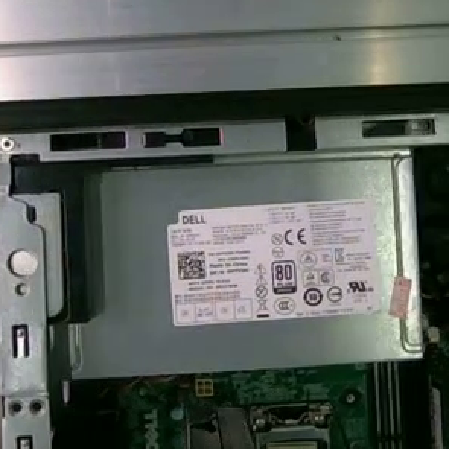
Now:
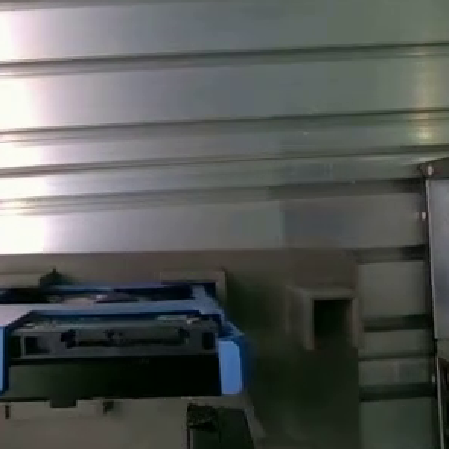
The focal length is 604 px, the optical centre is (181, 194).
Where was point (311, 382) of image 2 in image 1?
out of view
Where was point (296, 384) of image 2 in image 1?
out of view
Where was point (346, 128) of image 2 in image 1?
out of view
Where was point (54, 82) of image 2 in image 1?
out of view
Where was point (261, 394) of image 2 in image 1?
out of view
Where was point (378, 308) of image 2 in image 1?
hidden
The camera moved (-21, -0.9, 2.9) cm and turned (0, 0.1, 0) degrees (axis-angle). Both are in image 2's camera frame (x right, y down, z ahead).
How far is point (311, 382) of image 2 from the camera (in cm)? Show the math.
In image 1: out of view, so can't triangulate
Depth ≈ 33.9 cm
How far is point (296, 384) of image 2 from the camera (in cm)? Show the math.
In image 1: out of view, so can't triangulate
Depth ≈ 33.9 cm
